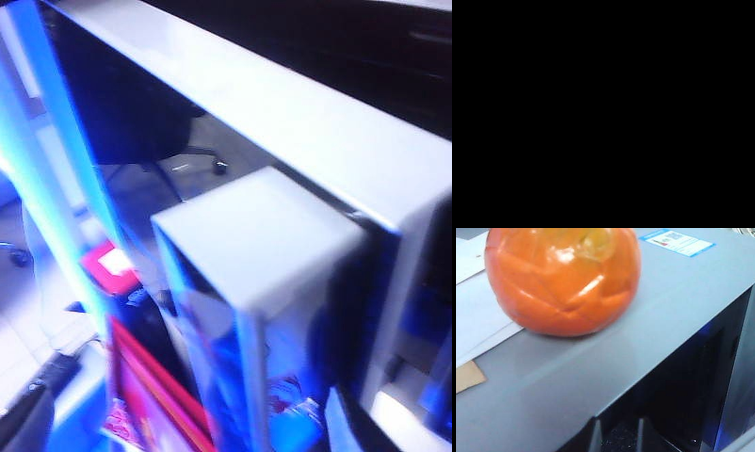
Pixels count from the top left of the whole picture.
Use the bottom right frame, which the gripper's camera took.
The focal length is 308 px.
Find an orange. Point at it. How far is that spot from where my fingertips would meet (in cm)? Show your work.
Where the fingertips would meet: at (619, 422), depth: about 9.5 cm
Orange: at (563, 259), depth: about 13.3 cm
Ahead = object depth - fingertip depth = 13.3 - 9.5 = 3.8 cm
Right of the fingertips: about -2.8 cm
Down from the fingertips: about -5.5 cm
Total distance = sqrt(ahead^2 + right^2 + down^2) = sqrt(3.8^2 + (-2.8)^2 + (-5.5)^2) = 7.2 cm
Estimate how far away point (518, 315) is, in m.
0.145
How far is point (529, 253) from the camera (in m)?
0.129
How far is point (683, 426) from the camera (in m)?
0.327
